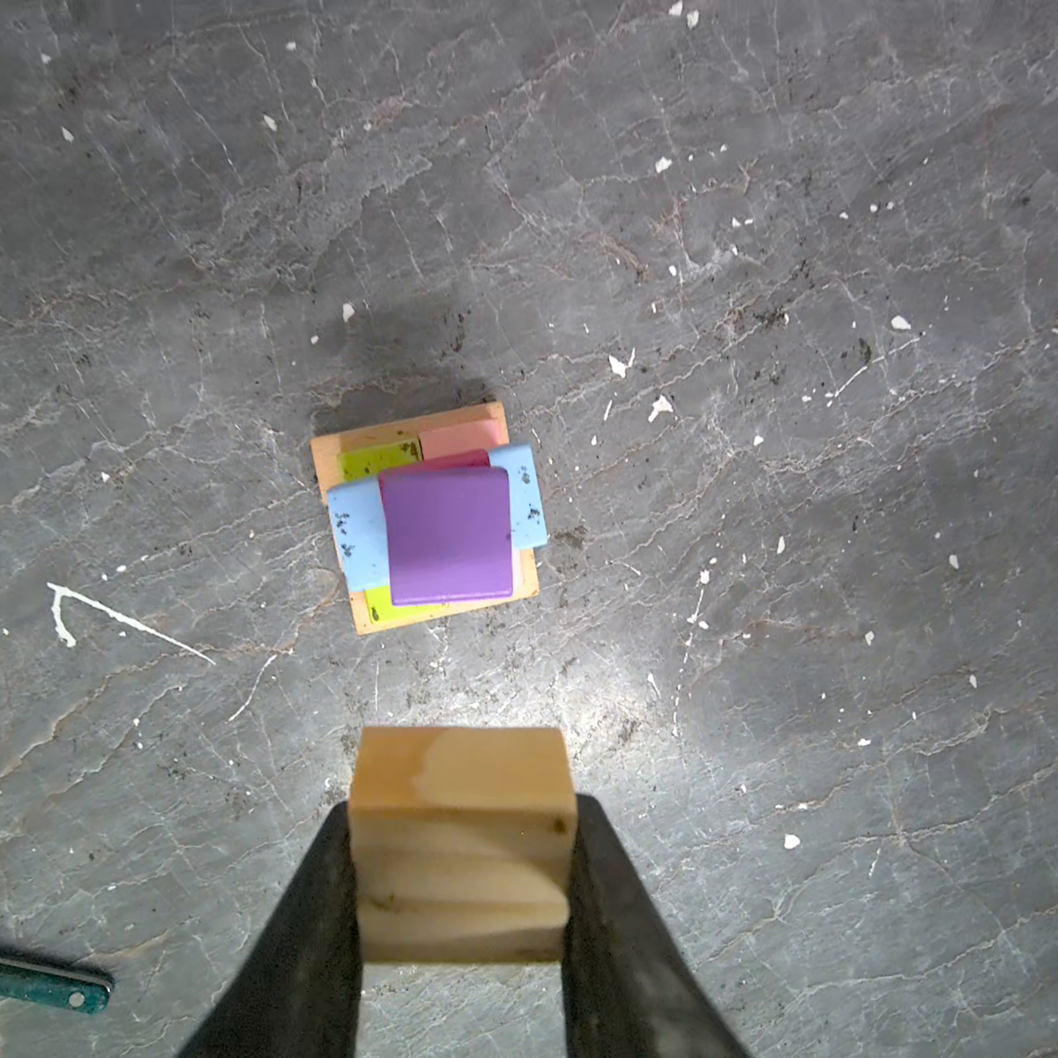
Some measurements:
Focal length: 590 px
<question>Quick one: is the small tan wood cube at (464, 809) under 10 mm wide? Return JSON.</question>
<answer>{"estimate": false}</answer>
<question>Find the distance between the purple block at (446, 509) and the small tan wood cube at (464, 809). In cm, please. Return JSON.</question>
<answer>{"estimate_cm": 8.5}</answer>
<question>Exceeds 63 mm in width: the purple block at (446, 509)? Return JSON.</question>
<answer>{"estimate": false}</answer>
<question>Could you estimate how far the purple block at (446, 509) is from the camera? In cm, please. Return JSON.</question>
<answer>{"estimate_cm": 15.4}</answer>
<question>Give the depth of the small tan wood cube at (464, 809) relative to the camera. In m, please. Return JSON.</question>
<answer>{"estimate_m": 0.078}</answer>
